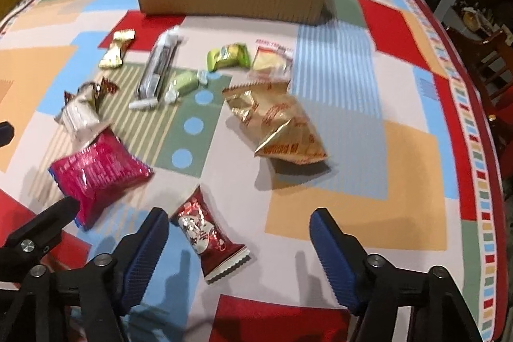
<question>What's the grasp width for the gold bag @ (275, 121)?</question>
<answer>Approx. 4.6 cm.</answer>
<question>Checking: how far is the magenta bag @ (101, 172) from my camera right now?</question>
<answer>Approx. 15.8 cm.</answer>
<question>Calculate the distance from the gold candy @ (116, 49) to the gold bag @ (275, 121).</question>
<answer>Approx. 20.4 cm.</answer>
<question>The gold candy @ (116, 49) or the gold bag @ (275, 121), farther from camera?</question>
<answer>The gold candy.</answer>
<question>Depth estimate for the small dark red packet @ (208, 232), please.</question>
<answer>Approx. 14.8 cm.</answer>
